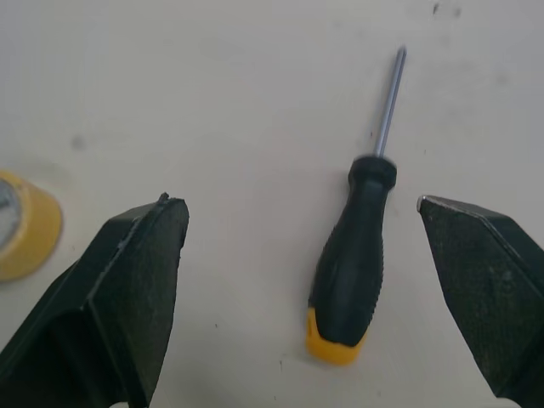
Operator: What distance is the loose screwdriver at (350, 259) from the camera at? In inches, please. No need to be exact. Return JSON.
Robot: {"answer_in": 5}
Operator: Which object, pixel (501, 251) or pixel (469, 121), has more distance to the camera? Return JSON.
Robot: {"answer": "pixel (469, 121)"}
Operator: Judging from the image, how far is pixel (292, 339) from pixel (446, 138)? In inches, please. No need to be exact. Return JSON.
Robot: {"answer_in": 5}
Operator: Is it the case that pixel (166, 212) is closer to the camera than pixel (446, 138)? Return JSON.
Robot: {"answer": true}
Operator: What distance is there between the loose screwdriver at (350, 259) and pixel (39, 262)? In inches, please. No need to be exact. Return JSON.
Robot: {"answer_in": 5}
Operator: Report the depth value at pixel (292, 339). In inches, please. No need to be exact. Return JSON.
Robot: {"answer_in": 5}
